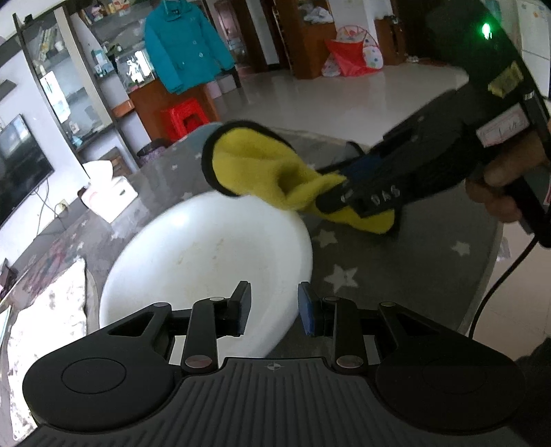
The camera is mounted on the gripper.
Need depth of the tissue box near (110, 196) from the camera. ~430 mm.
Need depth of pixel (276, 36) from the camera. ~3941 mm.
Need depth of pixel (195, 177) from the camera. ~457 mm.
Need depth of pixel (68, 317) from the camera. ~285 mm.
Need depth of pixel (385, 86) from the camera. ~2607 mm.
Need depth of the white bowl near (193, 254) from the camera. ~295 mm.
